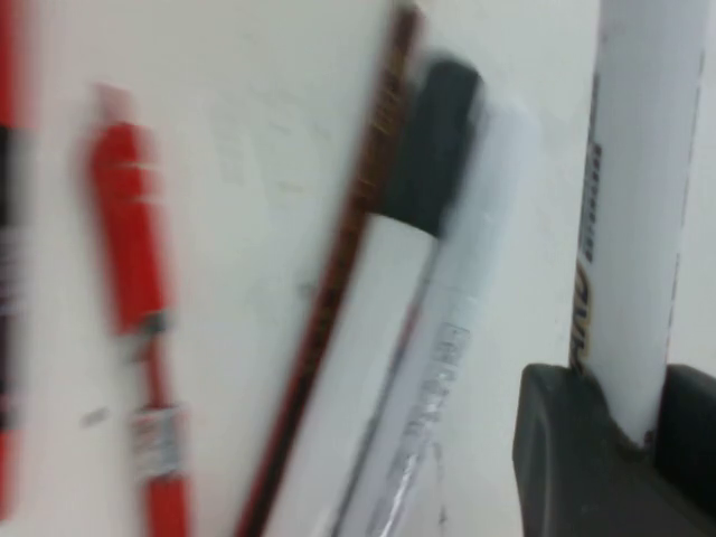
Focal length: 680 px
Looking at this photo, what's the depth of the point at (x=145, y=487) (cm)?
The camera is 18.5 cm from the point at (x=145, y=487).
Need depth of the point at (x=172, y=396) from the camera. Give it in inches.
About 7.2 in from the camera.
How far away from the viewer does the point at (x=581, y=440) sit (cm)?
Looks like 8.5 cm.
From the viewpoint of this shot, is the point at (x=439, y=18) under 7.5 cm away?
no
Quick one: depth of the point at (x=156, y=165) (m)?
Depth: 0.181 m.
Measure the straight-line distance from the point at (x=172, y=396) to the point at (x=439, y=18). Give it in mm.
I'd say 122 mm.
